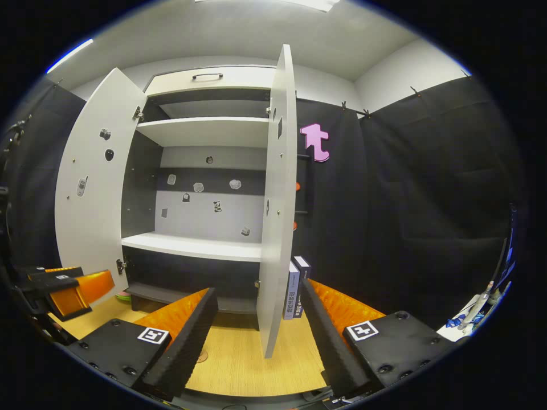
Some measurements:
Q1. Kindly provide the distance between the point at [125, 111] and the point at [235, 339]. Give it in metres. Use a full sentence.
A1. The point at [235, 339] lies at a distance from the point at [125, 111] of about 0.885 metres.

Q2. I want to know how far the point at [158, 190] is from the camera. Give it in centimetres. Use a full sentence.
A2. From where the picture was taken, the point at [158, 190] is about 69.0 centimetres away.

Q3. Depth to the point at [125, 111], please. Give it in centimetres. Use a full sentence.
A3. Along the camera's viewing axis, the point at [125, 111] is 33.1 centimetres out.

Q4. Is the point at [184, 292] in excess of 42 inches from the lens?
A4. no

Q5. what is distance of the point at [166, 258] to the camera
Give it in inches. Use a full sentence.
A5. Looking through the camera, the point at [166, 258] is about 27.1 inches away.

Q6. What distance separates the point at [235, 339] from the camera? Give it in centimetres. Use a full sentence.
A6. The point at [235, 339] sits 42.6 centimetres from the camera.

